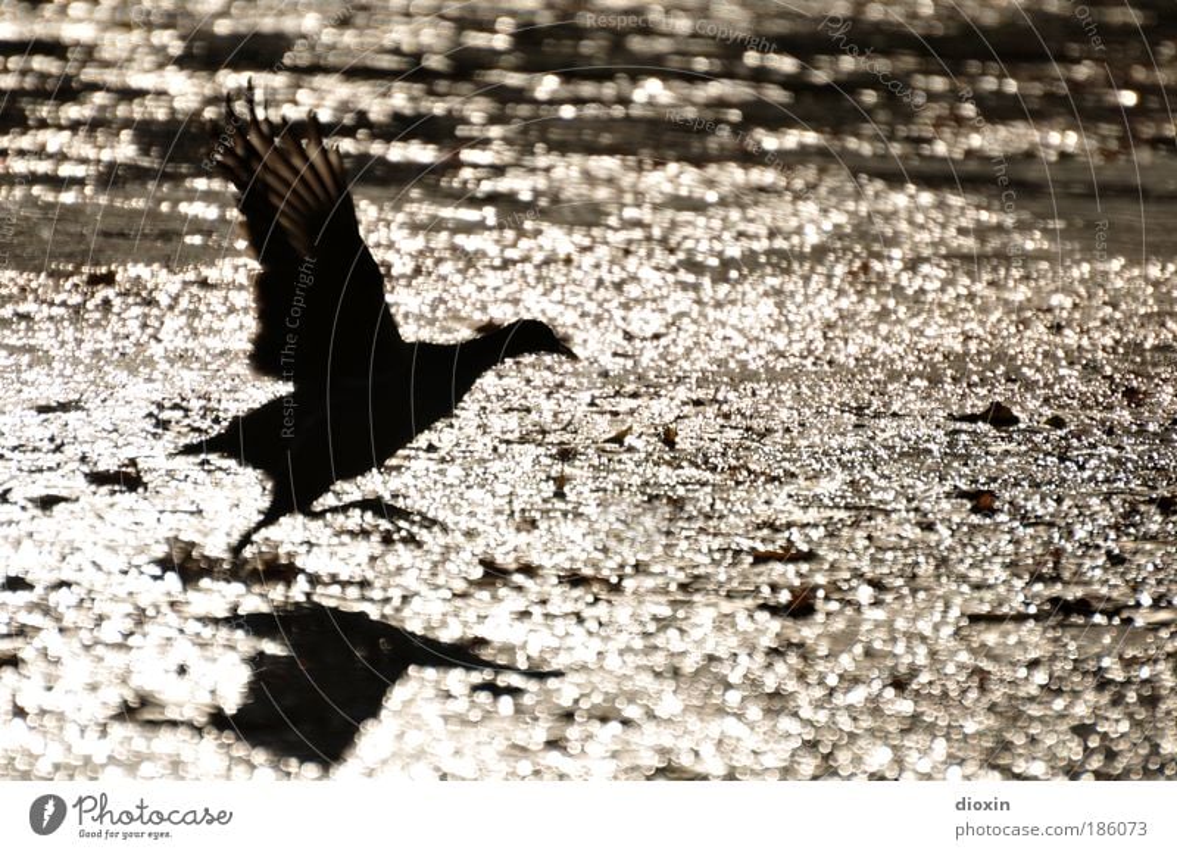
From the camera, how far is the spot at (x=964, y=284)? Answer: The spot at (x=964, y=284) lies at roughly 1.39 m from the camera.
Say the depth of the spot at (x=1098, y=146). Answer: The range from the camera to the spot at (x=1098, y=146) is 1.39 m.
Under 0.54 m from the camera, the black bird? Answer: No.
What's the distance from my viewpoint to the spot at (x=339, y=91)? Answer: From where the picture was taken, the spot at (x=339, y=91) is about 1.38 m away.
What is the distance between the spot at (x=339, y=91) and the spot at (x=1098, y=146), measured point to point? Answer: The 3D distance between the spot at (x=339, y=91) and the spot at (x=1098, y=146) comes to 0.62 m.
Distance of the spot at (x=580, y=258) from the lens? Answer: Looking through the camera, the spot at (x=580, y=258) is about 1.38 m away.
